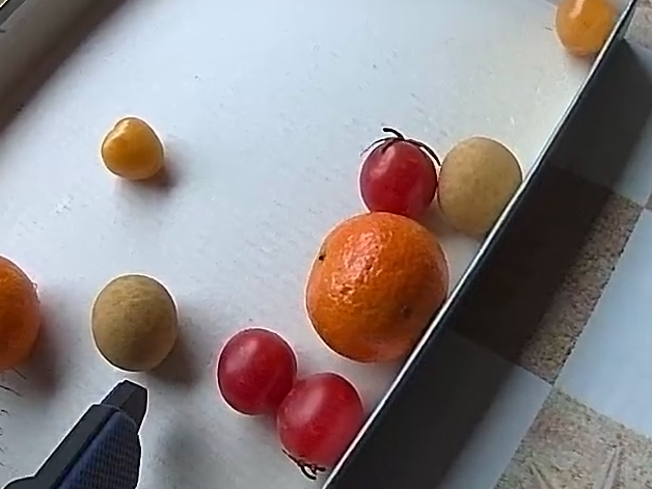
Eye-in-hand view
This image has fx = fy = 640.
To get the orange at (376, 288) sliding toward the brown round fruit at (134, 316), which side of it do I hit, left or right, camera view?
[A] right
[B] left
[A] right
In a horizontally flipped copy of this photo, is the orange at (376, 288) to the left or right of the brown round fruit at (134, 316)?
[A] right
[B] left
[B] left
